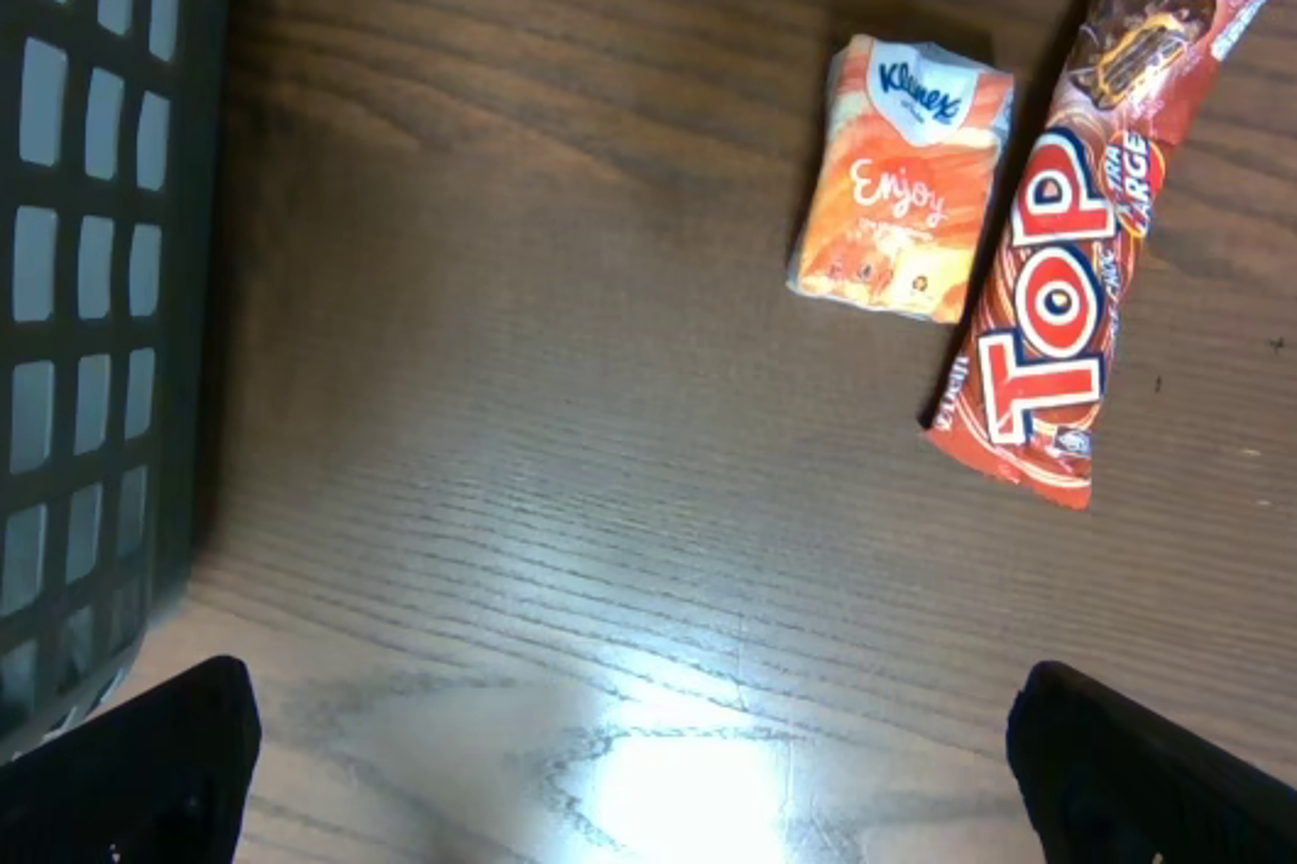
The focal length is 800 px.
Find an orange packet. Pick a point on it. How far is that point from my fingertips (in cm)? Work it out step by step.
Where the fingertips would meet: at (620, 705), depth ≈ 9.5 cm
Orange packet: at (918, 101), depth ≈ 22.3 cm
Forward = object depth − fingertip depth = 22.3 − 9.5 = 12.8 cm
Right of the fingertips ≈ 8.3 cm
Down from the fingertips ≈ -12.5 cm
Total distance = √(forward² + right² + down²) = √(12.8² + 8.3² + (-12.5)²) = 19.7 cm
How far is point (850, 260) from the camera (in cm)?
22.9
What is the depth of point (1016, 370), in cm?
23.6
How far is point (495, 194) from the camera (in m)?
0.268
